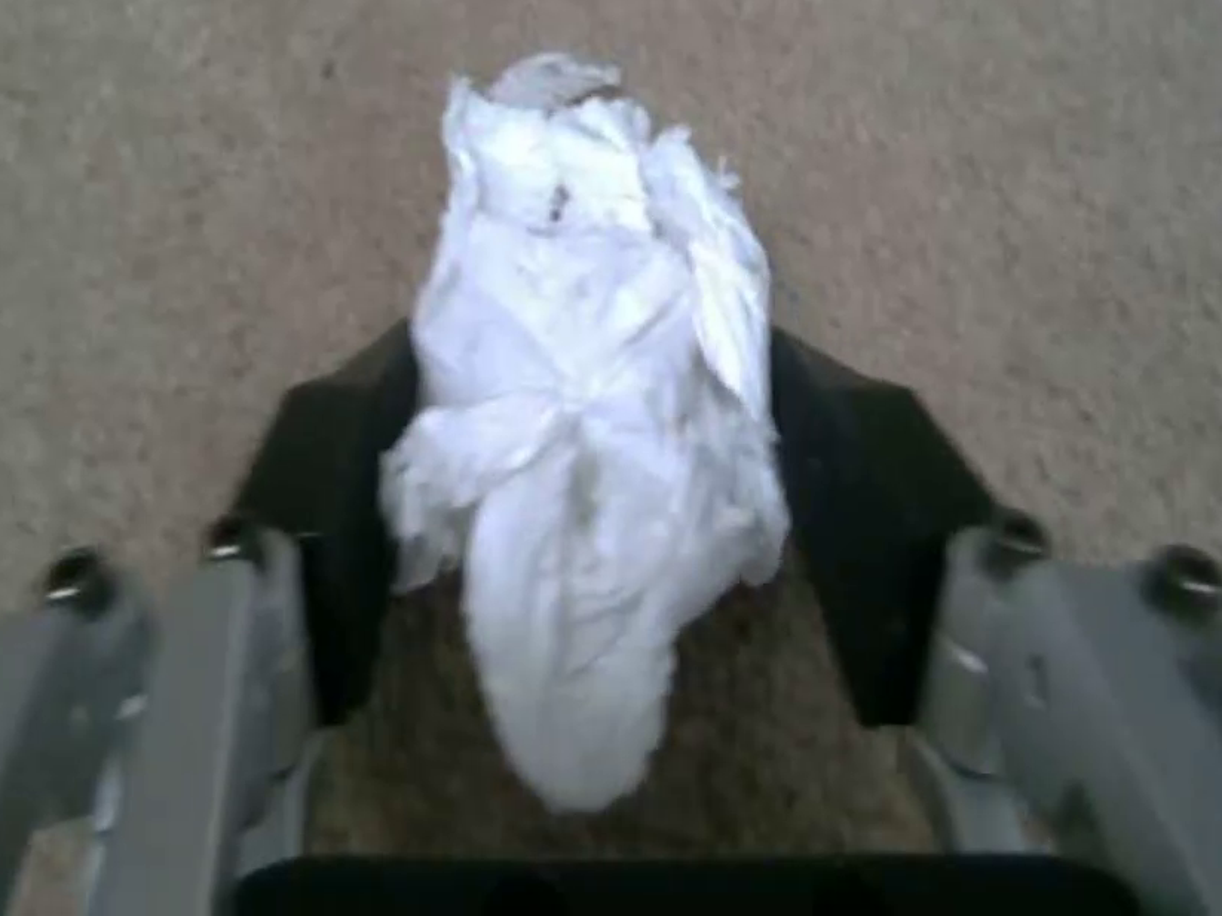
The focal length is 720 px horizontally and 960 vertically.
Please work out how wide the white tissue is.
0.056 m
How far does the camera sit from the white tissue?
0.103 m
